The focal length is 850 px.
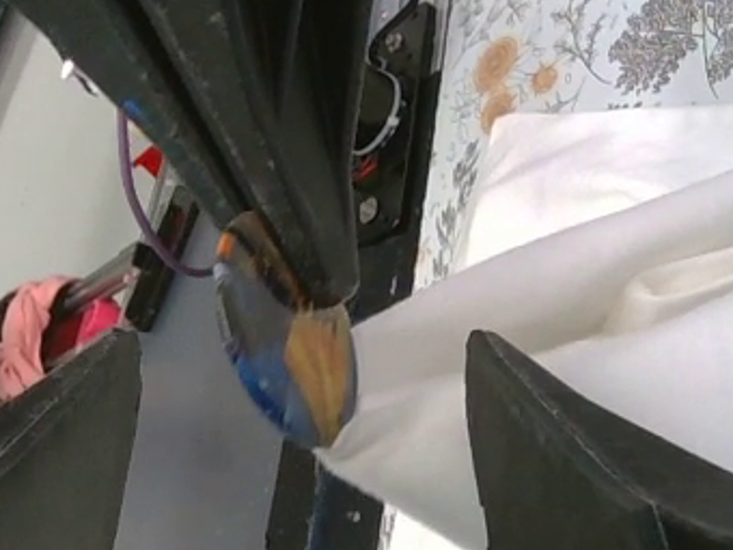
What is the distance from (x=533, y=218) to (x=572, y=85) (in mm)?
90

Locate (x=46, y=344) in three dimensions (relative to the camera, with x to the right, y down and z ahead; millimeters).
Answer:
(-443, 95, 1146)

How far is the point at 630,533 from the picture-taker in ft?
0.25

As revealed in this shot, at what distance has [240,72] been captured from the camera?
14.3 cm

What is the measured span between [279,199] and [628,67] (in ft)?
1.16

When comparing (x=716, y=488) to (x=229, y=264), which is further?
(x=229, y=264)

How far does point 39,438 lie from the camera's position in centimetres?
9.3

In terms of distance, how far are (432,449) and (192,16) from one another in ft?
0.28

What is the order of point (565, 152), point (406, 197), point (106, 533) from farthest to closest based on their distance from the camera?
1. point (406, 197)
2. point (565, 152)
3. point (106, 533)

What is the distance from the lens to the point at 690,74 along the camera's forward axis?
16.38 inches

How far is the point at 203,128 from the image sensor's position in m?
0.15

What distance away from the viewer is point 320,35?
179 millimetres

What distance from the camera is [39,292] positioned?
3.811ft

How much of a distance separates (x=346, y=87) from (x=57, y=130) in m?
2.39

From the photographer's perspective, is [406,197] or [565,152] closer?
[565,152]

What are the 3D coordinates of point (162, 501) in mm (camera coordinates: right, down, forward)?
(-180, 198, 742)

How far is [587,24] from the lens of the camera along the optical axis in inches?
19.36

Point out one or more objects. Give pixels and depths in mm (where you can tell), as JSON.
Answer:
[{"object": "brooch", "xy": [292, 348], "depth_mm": 145}, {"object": "shirt", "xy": [654, 272]}]
